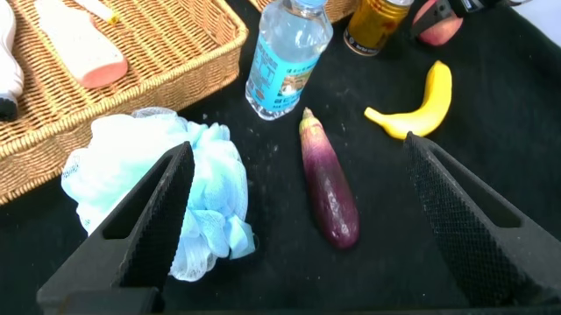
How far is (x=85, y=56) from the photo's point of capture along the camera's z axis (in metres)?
0.283

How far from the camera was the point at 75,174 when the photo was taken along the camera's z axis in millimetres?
176

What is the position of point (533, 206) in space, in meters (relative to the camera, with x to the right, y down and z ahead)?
(0.358, 0.069, 0.389)

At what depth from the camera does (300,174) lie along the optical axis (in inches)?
12.89

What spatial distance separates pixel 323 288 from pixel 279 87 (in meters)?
0.209

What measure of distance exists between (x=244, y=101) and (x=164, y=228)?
0.275 meters

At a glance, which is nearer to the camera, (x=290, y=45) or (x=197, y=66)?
(x=290, y=45)

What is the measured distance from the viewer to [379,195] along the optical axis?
0.339 metres

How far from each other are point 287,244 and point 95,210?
176mm

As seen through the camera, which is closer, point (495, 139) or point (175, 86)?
point (175, 86)

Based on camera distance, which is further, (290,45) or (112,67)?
(112,67)

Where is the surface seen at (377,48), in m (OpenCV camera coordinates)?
(0.157, -0.166, 0.433)

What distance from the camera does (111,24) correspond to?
34.3 cm

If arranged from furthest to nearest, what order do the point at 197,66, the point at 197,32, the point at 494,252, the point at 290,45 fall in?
the point at 197,32 > the point at 197,66 > the point at 290,45 > the point at 494,252

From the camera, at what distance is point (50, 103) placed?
28.9cm

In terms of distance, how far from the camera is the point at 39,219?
25.0 centimetres

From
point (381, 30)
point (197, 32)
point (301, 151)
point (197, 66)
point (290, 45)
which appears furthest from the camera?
point (381, 30)

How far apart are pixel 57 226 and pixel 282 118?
25.4 centimetres

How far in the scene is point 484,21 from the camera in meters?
0.561

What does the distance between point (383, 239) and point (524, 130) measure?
34.0cm

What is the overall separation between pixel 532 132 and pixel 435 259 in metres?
0.312

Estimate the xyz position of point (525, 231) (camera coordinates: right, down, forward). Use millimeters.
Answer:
(66, 20, 74)

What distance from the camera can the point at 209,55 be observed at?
28.6 centimetres
